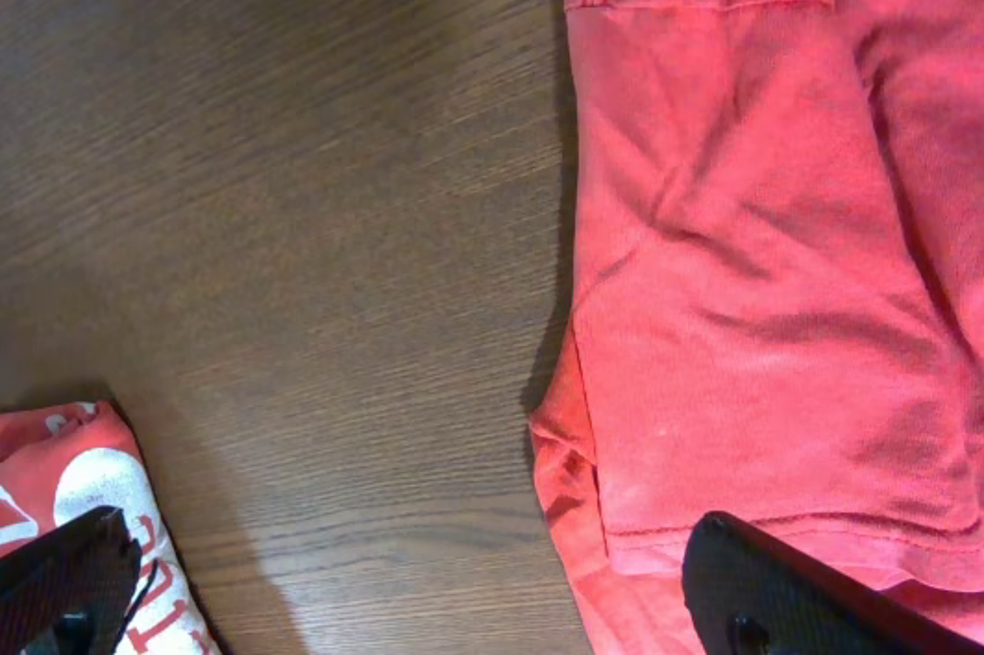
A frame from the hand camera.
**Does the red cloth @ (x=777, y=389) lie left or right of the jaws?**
right

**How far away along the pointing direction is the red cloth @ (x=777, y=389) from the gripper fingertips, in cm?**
9.4

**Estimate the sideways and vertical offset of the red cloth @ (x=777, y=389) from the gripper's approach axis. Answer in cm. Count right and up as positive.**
11.8, -2.9

